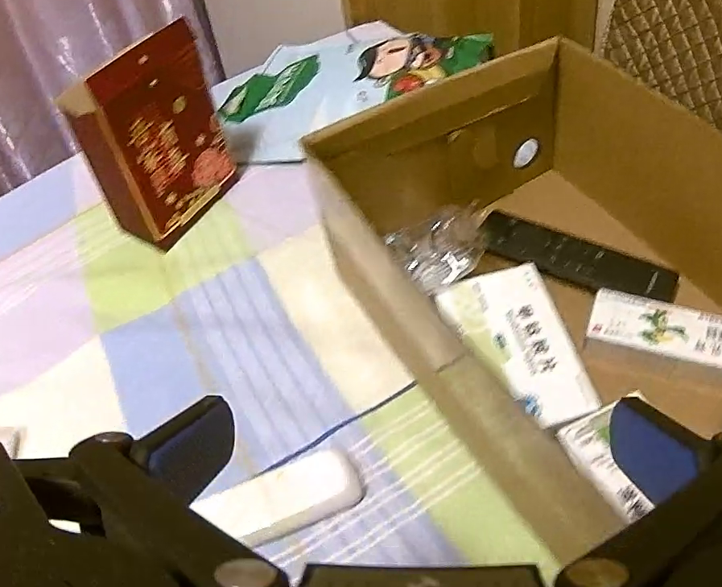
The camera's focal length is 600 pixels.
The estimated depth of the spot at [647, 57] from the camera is 80.2 cm.
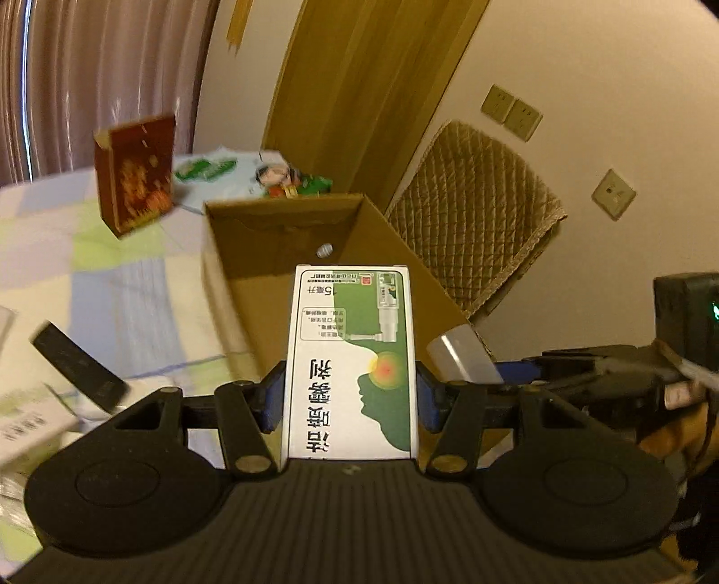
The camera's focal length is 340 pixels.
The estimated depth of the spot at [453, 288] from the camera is 85.9 cm.
